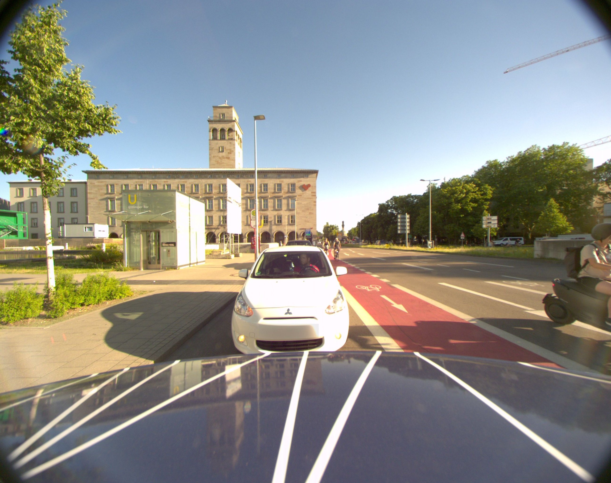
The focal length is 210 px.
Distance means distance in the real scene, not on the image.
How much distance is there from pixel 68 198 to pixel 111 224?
16.4m

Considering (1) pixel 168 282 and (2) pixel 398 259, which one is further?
(2) pixel 398 259

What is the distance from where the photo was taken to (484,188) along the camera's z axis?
51786 mm

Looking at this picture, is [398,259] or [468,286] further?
[398,259]

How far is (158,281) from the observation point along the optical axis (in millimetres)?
8567

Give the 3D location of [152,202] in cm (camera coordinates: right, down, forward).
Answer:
(-811, -214, 1127)

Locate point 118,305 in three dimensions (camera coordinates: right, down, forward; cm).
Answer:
(-487, 158, 554)

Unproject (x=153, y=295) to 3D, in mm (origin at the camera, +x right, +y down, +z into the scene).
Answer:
(-4674, 1583, 6540)

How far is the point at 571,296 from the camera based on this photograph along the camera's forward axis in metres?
3.32

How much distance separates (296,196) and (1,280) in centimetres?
5005

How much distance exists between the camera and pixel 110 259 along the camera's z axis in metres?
14.0

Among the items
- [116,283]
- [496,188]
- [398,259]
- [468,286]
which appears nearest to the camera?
[116,283]

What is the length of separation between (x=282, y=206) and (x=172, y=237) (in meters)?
45.7

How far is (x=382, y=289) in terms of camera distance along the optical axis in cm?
732

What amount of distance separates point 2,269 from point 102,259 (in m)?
3.90

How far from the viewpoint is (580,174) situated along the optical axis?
5204 centimetres

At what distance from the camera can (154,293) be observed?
6.79 metres

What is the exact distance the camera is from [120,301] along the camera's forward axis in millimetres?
5628

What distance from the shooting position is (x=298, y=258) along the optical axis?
4086mm

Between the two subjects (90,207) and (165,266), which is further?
(90,207)

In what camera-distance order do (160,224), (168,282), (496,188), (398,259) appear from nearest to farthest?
1. (168,282)
2. (160,224)
3. (398,259)
4. (496,188)

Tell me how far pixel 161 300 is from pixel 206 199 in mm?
55582

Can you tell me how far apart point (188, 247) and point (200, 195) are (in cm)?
4919
